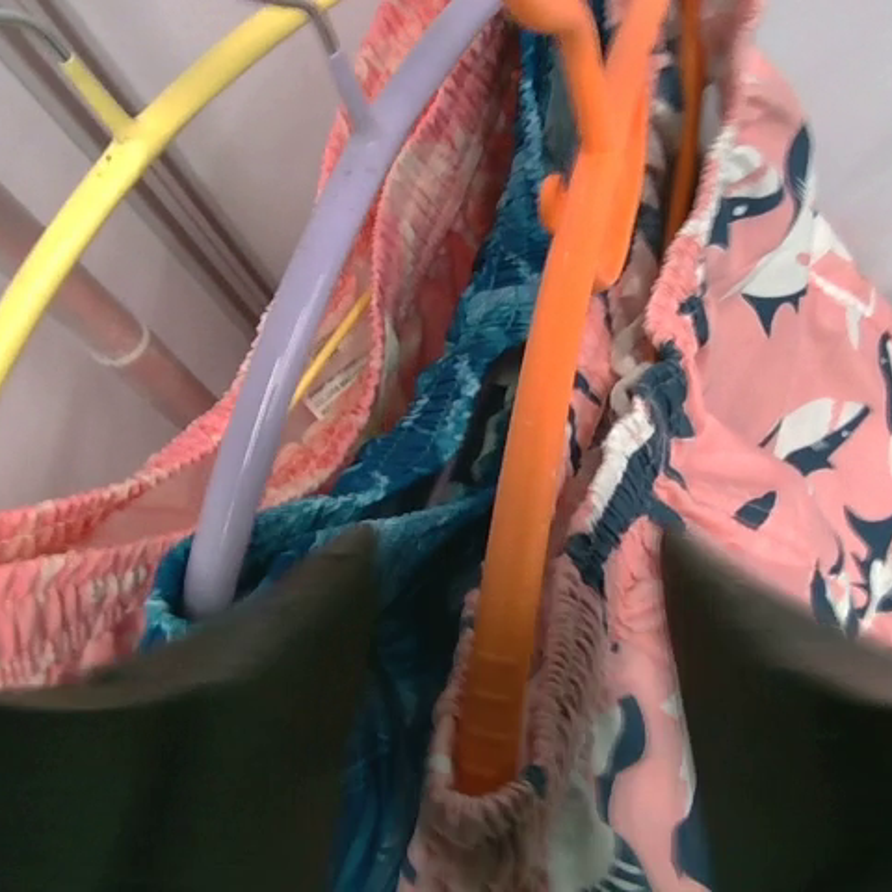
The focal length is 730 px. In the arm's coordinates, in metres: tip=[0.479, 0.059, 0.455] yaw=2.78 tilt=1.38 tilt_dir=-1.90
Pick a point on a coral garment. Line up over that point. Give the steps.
Coral garment: at (36, 560)
Spot straight below the gripper: (638, 756)
Offset right in the image ≈ -0.133 m
Offset up in the image ≈ 0.010 m
Image right, in the arm's axes = (cos(yaw), sin(yaw)) = (cos(2.78), sin(2.78)) = (-0.935, 0.354)
Image up, in the arm's axes = (-sin(yaw), cos(yaw)) = (-0.354, -0.935)
Move = offset right * image right + offset up * image up = -0.133 * (-0.935, 0.354) + 0.010 * (-0.354, -0.935) = (0.121, -0.056) m
Goal = tip + move = (0.479, 0.059) + (0.121, -0.056) = (0.600, 0.003) m
Length of the move = sqrt(0.121^2 + (-0.056)^2) = 0.133 m
Lined up before moving (within 0.02 m)? 0.133 >= 0.02, so no
